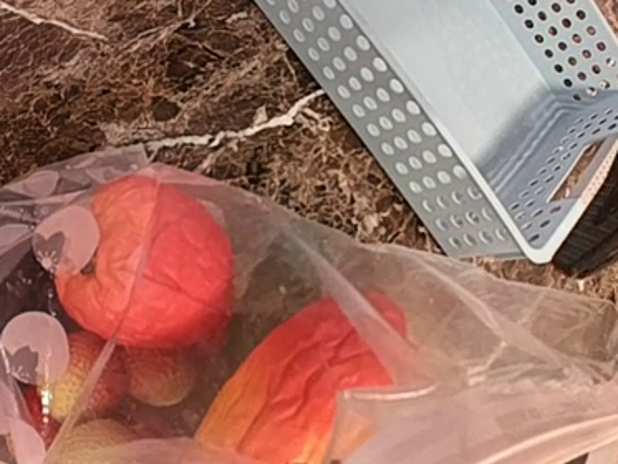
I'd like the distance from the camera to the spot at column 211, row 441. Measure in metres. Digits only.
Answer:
0.171
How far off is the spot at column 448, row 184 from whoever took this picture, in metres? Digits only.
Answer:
0.322
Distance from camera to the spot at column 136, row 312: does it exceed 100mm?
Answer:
yes
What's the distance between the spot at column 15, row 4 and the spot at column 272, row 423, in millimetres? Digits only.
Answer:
278
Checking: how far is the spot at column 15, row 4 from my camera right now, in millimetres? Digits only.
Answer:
286
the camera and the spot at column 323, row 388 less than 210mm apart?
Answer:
yes
